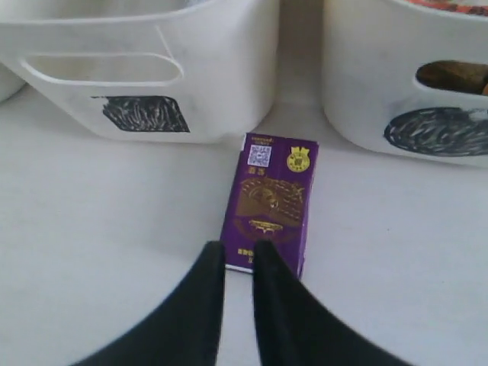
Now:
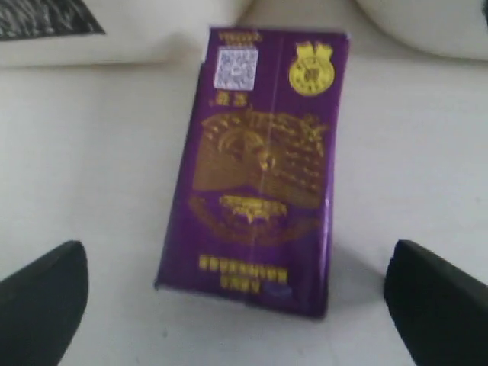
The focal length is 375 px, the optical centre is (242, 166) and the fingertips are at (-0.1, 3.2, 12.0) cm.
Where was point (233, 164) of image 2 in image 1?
[256, 204]
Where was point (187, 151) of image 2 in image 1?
[232, 196]
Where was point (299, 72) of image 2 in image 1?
[292, 160]
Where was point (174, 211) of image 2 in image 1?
[225, 226]
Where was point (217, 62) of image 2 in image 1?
[249, 151]
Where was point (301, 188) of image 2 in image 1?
[291, 218]
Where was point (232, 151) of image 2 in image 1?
[255, 197]
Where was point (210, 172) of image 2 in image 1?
[244, 207]
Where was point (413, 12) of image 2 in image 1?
[353, 129]
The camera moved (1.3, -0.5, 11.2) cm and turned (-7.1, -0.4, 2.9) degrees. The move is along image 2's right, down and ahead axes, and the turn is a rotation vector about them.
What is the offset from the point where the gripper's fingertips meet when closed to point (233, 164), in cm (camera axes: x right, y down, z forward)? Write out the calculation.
In image 1: (256, 204)
Lens distortion: small
With the camera's turn undone = (256, 204) rotated by (7.1, 0.4, -2.9) degrees = (259, 157)
Shift in x = 259 - 233 = 26 px
Pixels from centre = 259 - 242 = 17 px
Depth = (focal length * move right - pixels from centre * move ahead) / shift = (375 * 1.3 - 17 * 11.2) / 26 = (487.5 - 190.4) / 26 = 297.1 / 26 = 11.4 cm
Right of the camera = (x - centre x) * depth / focal length = (233 - 242) * 11.4 / 375 = -0.3 cm
Down from the camera = (y - centre y) * depth / focal length = (164 - 166) * 11.4 / 375 = -0.1 cm
Offset = (right, down, depth) - fingertips = (-0.3, -0.1, 11.4) - (-0.1, 3.2, 12.0) = (-0.2, -3.3, -0.6) cm
Would closing now pinch that exact spot? no
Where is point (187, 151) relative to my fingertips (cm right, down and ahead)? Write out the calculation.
In image 1: (232, 196)
Lens distortion: small
With the camera's turn undone = (232, 196) rotated by (7.1, 0.4, -2.9) degrees = (235, 150)
Shift in x = 235 - 187 = 48 px
Pixels from centre = 235 - 242 = -7 px
Depth = (focal length * move right - pixels from centre * move ahead) / shift = (375 * 1.3 - (-7) * 11.2) / 48 = (487.5 - (-78.4)) / 48 = 565.9 / 48 = 11.8 cm
Right of the camera = (x - centre x) * depth / focal length = (187 - 242) * 11.8 / 375 = -1.7 cm
Down from the camera = (y - centre y) * depth / focal length = (151 - 166) * 11.8 / 375 = -0.5 cm
Offset = (right, down, depth) - fingertips = (-1.7, -0.5, 11.8) - (-0.1, 3.2, 12.0) = (-1.6, -3.7, -0.2) cm
Would closing now pinch that exact spot? no
